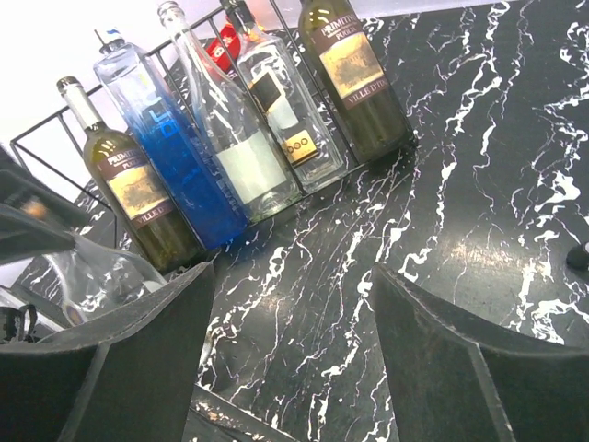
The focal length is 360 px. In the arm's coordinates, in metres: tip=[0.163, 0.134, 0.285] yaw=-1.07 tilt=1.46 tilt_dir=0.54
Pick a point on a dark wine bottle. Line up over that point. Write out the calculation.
Dark wine bottle: pixel (123, 174)
Going straight down, the gripper lands at: (397, 383)
Offset right in the picture ≈ -0.290 m
Offset up in the picture ≈ 0.249 m
Picture right, in the arm's axes = (cos(yaw), sin(yaw)) = (cos(-1.07), sin(-1.07)) = (0.480, -0.877)
Picture up, in the arm's axes = (-sin(yaw), cos(yaw)) = (0.877, 0.480)
Move = offset right × picture right + offset up × picture up = -0.290 × (0.480, -0.877) + 0.249 × (0.877, 0.480) = (0.079, 0.374) m
Target = tip + move = (0.163, 0.134) + (0.079, 0.374) = (0.242, 0.508) m
Length of the move = √(0.079² + 0.374²) = 0.382 m
Lined up before the move (within 0.02 m)? 0.382 ≥ 0.02, so no
